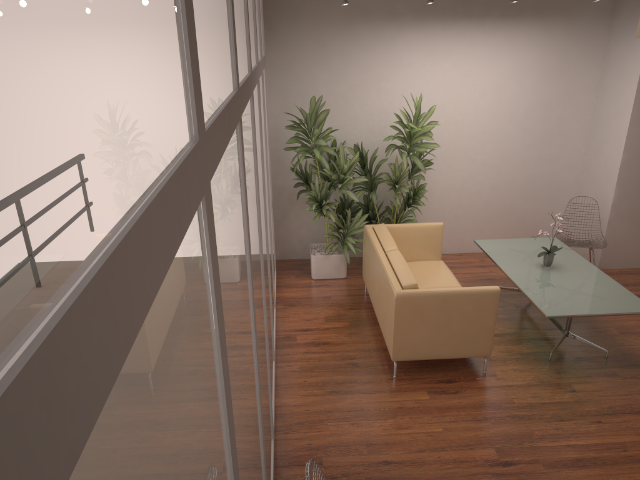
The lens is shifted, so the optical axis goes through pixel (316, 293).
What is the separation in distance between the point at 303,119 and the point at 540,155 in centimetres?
299

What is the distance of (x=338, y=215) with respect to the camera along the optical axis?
6.67 metres

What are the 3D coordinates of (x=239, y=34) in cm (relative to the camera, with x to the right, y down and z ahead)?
(-30, -102, 218)

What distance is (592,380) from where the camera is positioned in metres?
4.63

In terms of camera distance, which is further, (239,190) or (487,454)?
(487,454)

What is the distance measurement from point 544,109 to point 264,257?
469cm

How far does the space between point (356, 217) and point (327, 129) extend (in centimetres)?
103

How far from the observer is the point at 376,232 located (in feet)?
18.7

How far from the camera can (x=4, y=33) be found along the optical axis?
32cm

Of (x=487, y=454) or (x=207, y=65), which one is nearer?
(x=207, y=65)

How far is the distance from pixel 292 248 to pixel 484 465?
4.14 m

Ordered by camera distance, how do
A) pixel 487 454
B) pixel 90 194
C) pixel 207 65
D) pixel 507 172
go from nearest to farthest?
1. pixel 90 194
2. pixel 207 65
3. pixel 487 454
4. pixel 507 172

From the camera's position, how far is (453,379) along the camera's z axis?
4.68 meters

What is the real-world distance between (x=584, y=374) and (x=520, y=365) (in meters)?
0.51

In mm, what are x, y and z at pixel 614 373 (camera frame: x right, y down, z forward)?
(2553, 684, 4725)

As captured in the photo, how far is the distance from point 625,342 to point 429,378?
6.66 ft

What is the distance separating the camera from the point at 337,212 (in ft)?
21.8

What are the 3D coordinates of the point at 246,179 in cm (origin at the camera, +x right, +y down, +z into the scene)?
(-29, -47, 227)

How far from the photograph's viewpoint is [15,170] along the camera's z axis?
12.8 inches

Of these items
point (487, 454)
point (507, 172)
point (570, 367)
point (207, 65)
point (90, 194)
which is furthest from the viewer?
point (507, 172)

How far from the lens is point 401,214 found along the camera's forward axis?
258 inches

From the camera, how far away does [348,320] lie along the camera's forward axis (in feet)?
18.6
